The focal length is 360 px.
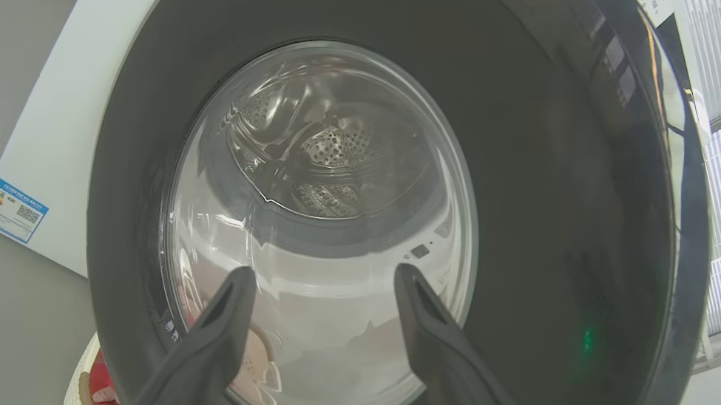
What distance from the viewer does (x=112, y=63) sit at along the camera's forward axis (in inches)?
13.36

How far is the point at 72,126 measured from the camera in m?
0.363

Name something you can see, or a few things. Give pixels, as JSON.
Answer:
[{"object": "blue sticker", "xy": [14, 210]}]

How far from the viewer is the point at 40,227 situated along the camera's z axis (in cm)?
43.2

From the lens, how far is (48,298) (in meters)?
0.511

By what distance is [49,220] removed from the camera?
426 millimetres

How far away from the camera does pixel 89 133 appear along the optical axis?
1.211ft

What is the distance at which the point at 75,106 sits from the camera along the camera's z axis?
354mm

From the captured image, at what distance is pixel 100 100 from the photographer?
13.94 inches
